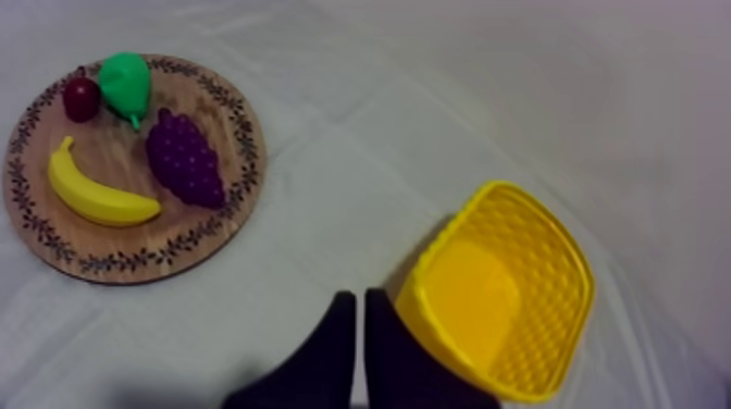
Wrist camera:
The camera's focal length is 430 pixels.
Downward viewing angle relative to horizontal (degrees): 53°
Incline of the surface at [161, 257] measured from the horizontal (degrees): 6°
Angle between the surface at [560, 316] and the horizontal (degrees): 72°
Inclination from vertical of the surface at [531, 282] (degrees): 16°
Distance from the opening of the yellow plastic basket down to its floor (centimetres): 10.4 centimeters
